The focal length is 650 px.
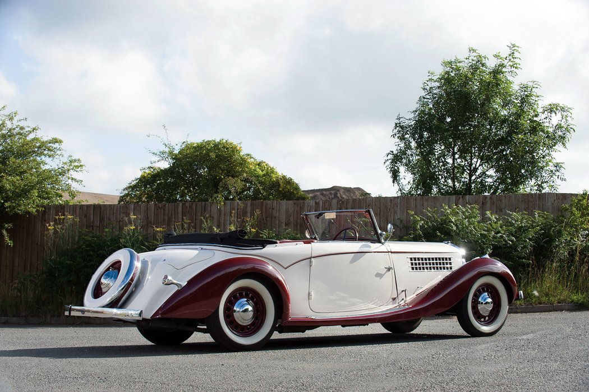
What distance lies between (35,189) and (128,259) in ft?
30.2

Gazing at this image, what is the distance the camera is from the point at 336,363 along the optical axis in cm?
572

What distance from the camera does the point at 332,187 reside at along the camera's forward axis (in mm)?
29078

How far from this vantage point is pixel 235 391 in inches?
177

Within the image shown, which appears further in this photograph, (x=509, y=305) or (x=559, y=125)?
(x=559, y=125)

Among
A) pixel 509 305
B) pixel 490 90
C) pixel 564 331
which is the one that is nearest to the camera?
pixel 564 331

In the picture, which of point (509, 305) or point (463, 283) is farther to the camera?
point (509, 305)

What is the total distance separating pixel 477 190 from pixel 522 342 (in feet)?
47.2

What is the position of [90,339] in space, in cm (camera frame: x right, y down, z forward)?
(-269, 188, 859)

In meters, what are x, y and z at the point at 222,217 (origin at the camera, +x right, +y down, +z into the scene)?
(-1.58, 0.48, 14.24)

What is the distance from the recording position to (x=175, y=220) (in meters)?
14.4

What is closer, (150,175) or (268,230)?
(268,230)

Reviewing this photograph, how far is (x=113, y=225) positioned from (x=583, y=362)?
10482 millimetres

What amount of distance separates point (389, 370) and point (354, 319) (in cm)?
188

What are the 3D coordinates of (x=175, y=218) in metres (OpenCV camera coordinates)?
(-2.63, 0.50, 14.43)

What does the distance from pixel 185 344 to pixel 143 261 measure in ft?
4.47

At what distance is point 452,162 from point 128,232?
11.6 metres

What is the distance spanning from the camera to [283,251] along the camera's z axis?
7.00 metres

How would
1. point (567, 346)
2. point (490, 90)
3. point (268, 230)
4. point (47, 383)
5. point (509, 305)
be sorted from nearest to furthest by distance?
point (47, 383)
point (567, 346)
point (509, 305)
point (268, 230)
point (490, 90)

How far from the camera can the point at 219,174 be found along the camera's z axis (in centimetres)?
2220

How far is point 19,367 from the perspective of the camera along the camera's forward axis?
18.3ft

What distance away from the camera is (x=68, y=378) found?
4953 millimetres

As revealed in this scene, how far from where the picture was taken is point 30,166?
15.0 metres
